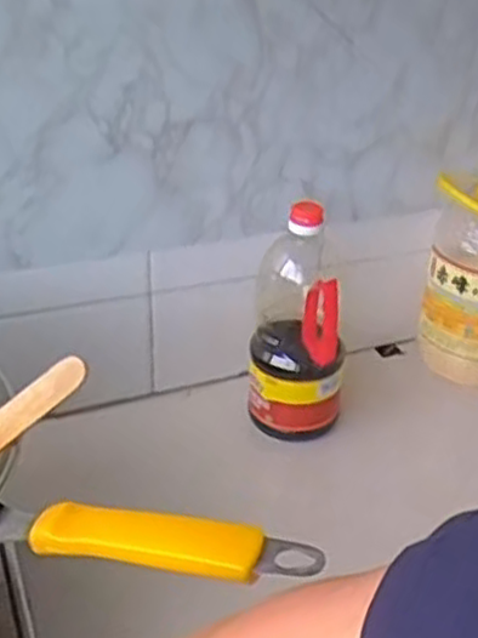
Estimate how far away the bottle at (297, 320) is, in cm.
87.3
